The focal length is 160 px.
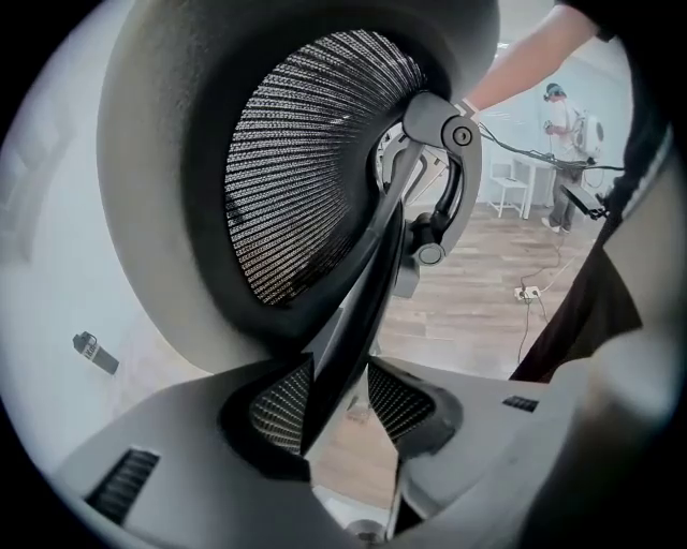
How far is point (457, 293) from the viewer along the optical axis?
1.152 m

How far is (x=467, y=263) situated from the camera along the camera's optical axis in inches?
51.85

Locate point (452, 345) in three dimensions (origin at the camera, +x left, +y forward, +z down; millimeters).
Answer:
(-707, 899, 467)

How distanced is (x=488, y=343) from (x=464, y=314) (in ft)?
0.884

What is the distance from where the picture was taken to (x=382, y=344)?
1.099m

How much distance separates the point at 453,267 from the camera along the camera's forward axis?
1347 mm

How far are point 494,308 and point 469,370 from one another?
1.688ft

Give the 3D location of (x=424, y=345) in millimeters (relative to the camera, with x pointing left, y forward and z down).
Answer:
(-539, 978, 481)

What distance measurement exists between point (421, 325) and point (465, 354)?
361 mm

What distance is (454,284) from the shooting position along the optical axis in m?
1.218

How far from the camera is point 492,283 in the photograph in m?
1.070

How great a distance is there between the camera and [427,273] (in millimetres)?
1414

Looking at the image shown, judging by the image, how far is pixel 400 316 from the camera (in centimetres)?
120.5

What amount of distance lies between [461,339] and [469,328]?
0.106 meters

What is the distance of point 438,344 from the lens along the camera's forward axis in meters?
0.944

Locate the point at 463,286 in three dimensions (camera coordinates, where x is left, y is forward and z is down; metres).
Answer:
(-0.985, 1.170, 0.100)
